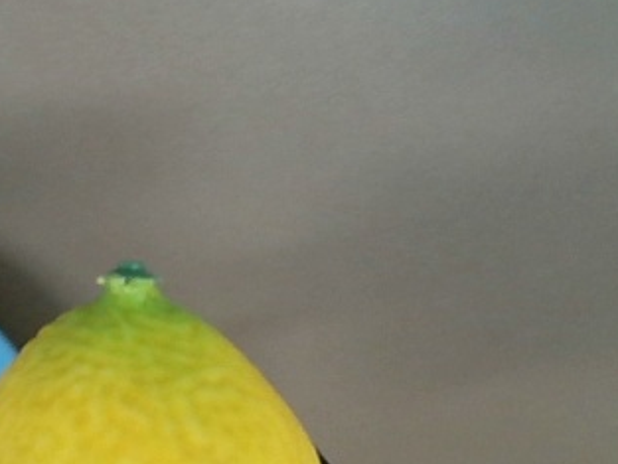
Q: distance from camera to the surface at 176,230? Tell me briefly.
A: The camera is separated from the surface at 176,230 by 0.259 m.
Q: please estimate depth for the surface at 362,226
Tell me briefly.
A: Seen from the camera, the surface at 362,226 lies at a depth of 0.274 m.
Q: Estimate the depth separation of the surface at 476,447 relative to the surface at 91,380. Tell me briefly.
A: The depth of the surface at 476,447 exceeds that of the surface at 91,380 by 0.202 m.
